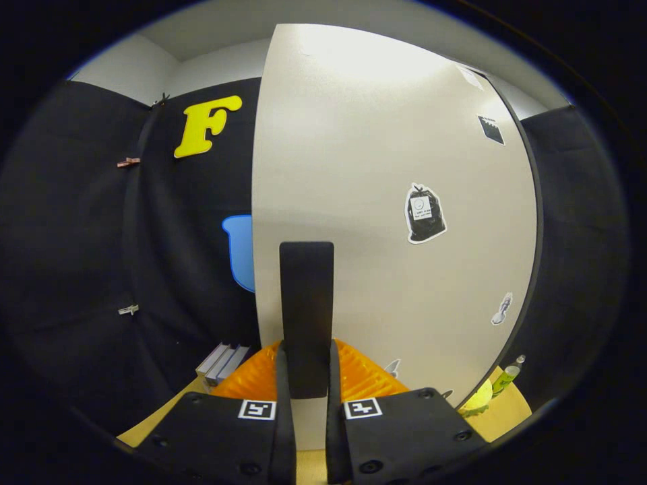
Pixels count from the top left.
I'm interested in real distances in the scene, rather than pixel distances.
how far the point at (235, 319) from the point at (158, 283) ~35.4 centimeters.
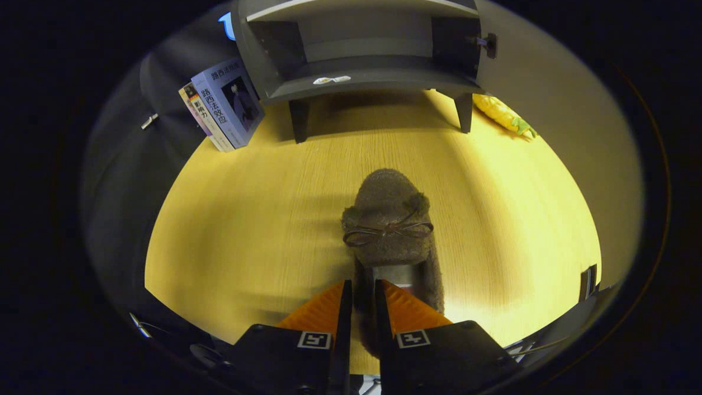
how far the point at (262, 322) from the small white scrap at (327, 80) ~39.9 centimeters.
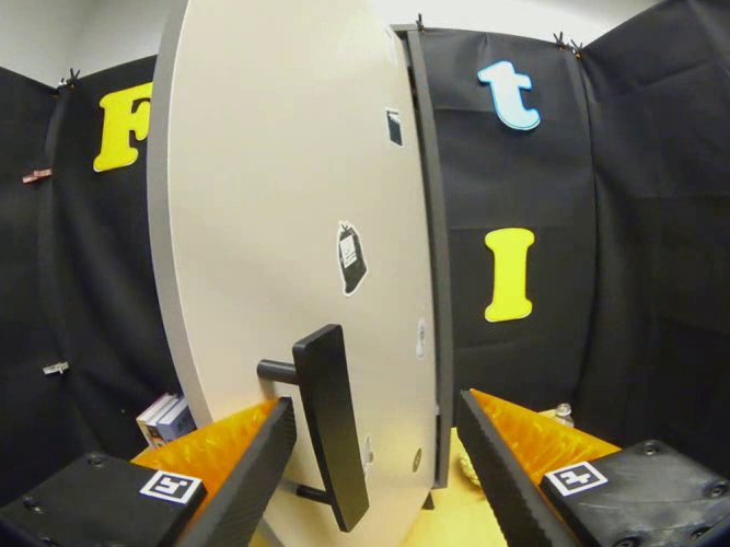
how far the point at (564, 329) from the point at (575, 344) ~7.7 centimeters.
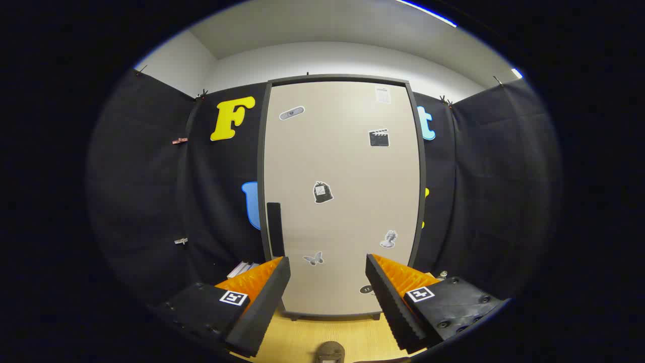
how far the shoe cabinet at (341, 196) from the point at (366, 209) ~6.2 centimeters.
